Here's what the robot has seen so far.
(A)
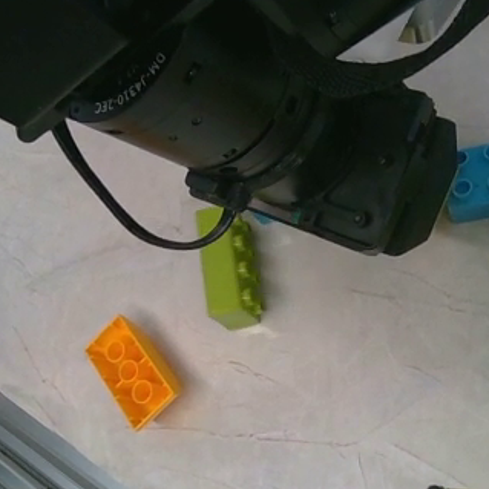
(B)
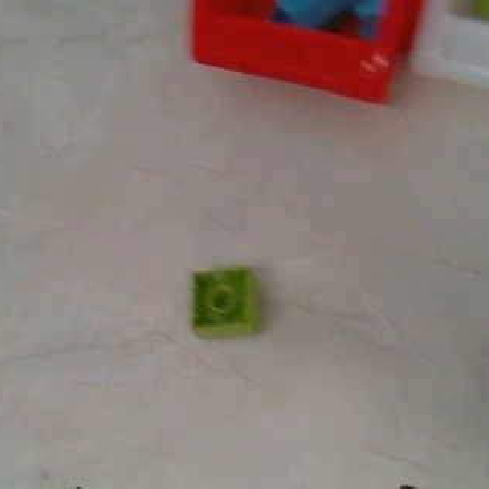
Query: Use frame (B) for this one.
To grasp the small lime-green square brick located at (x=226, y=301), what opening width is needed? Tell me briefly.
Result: Roughly 3.5 centimeters.
